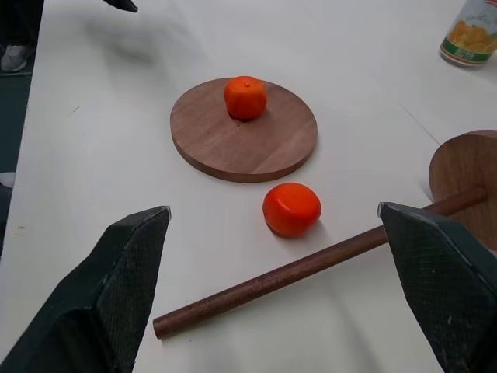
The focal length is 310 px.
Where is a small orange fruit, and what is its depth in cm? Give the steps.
Position in the image: (290, 206)
Edge pixels: (271, 228), (310, 189)
Size in the image = sqrt((310 - 271)^2 + (228 - 189)^2) = 55 px
Physical size: about 4.0 cm
Distance = focal length * physical size / size in the image = 310 * 4.0 / 55 = 22.5 cm
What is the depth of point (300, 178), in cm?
26.8
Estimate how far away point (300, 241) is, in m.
0.229
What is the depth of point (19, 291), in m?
0.189
